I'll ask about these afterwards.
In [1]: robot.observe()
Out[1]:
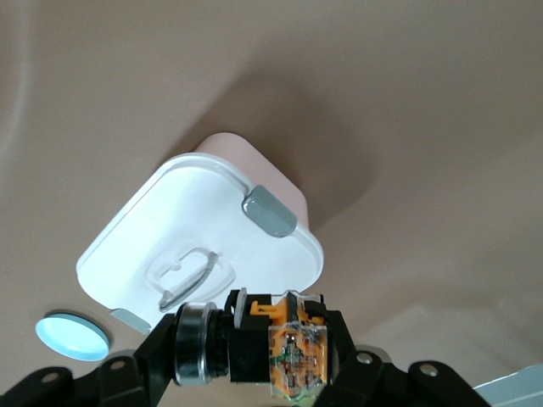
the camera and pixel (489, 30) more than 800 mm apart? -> No
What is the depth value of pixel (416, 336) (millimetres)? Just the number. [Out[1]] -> 697
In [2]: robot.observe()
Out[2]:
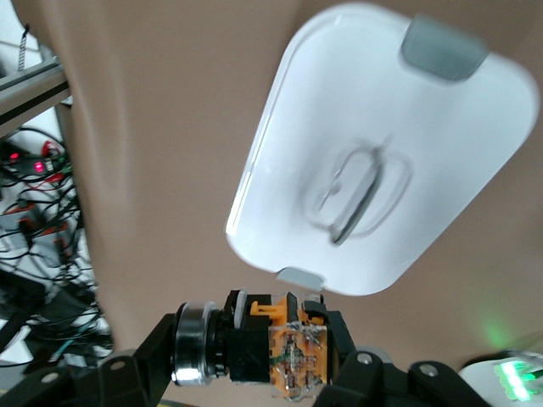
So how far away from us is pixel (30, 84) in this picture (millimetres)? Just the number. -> 407
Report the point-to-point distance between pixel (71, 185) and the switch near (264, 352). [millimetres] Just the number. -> 623
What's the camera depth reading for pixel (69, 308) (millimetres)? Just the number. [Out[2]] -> 849
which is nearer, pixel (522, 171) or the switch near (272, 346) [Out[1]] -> switch near (272, 346)
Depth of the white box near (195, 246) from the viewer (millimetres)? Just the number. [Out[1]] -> 405
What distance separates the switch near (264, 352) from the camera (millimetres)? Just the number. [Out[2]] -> 130
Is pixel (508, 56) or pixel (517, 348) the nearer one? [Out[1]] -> pixel (508, 56)
